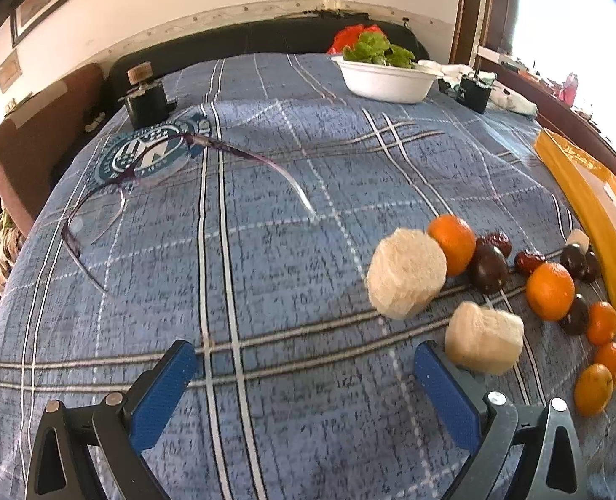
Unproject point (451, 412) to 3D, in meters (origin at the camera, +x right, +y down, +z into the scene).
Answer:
(0.049, 0.054, 0.065)

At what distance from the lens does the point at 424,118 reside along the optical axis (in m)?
0.26

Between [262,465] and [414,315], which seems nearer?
[262,465]

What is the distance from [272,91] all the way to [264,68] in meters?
0.16

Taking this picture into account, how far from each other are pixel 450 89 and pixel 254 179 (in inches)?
15.64

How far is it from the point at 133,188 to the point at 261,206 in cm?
12.6

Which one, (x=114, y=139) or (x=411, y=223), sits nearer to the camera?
(x=411, y=223)

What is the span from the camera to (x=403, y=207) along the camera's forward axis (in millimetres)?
168

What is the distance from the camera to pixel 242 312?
0.12 meters

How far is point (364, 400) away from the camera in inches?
3.76

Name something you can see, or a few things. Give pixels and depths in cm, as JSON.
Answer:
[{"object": "blue plaid cloth", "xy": [265, 278], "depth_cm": 13.3}]

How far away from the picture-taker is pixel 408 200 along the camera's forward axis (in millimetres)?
173

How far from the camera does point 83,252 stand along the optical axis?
0.468 ft

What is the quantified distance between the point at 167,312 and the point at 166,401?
5.7 centimetres

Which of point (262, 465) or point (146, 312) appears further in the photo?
point (146, 312)

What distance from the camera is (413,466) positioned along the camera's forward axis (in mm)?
74

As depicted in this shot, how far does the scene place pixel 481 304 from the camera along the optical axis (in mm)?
123

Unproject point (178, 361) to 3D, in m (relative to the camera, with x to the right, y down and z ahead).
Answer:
(-0.051, 0.044, 0.086)
